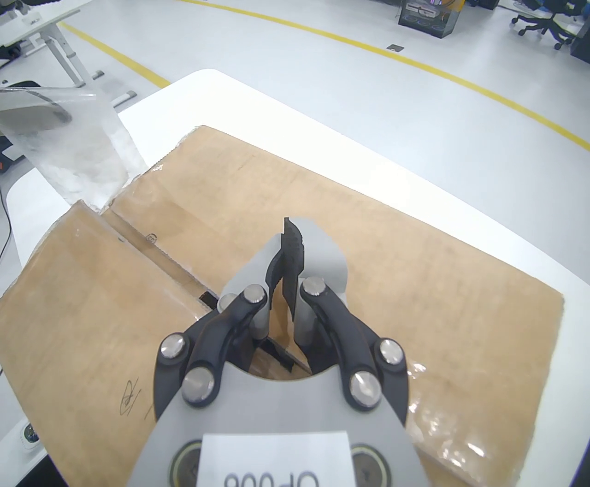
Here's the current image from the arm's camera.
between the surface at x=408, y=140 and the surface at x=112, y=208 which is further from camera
the surface at x=408, y=140
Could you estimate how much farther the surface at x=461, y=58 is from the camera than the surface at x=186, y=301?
1.52 m
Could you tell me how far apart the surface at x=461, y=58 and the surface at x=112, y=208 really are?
2.61 m
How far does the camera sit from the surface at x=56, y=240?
0.16 m
